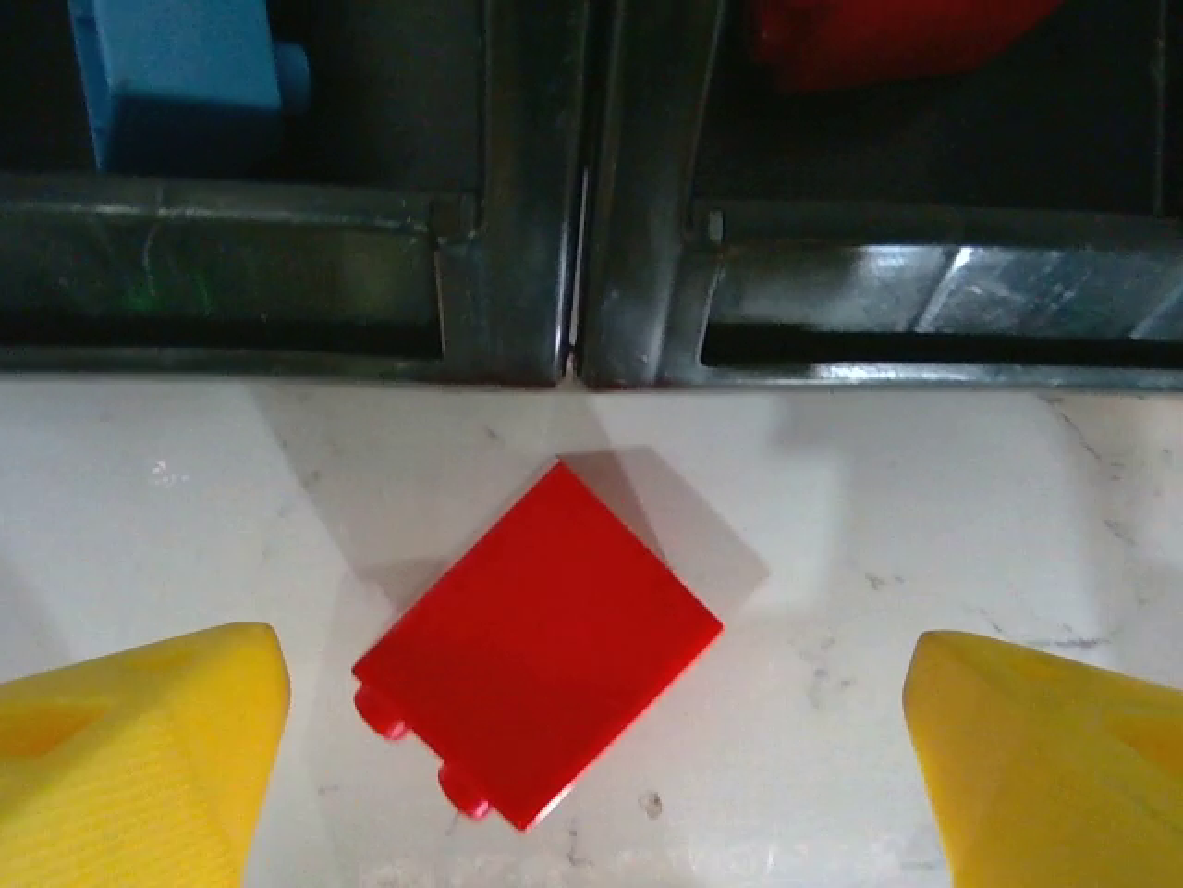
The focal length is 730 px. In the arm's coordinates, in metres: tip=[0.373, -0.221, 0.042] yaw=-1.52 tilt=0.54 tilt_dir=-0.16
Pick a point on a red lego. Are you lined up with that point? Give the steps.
Red lego: at (535, 666)
Spot straight below the gripper: (596, 666)
Offset right in the picture ≈ -0.008 m
Offset up in the picture ≈ 0.000 m
Picture right, in the arm's axes = (cos(yaw), sin(yaw)) = (cos(-1.52), sin(-1.52)) = (0.051, -0.999)
Picture up, in the arm's axes = (-sin(yaw), cos(yaw)) = (0.999, 0.051)
Move = offset right · picture right + offset up · picture up = -0.008 · (0.051, -0.999) + 0.000 · (0.999, 0.051) = (0.000, 0.008) m
Target = tip + move = (0.373, -0.221) + (0.000, 0.008) = (0.373, -0.213) m
Length of the move = √(0.000² + 0.008²) = 0.008 m
Lined up (within 0.02 m)? 0.008 < 0.02, so yes
